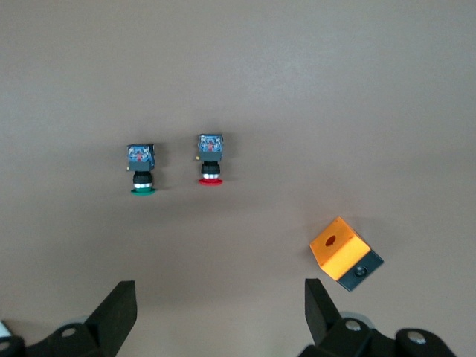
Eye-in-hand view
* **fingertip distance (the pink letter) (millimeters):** Not visible
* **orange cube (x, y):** (343,249)
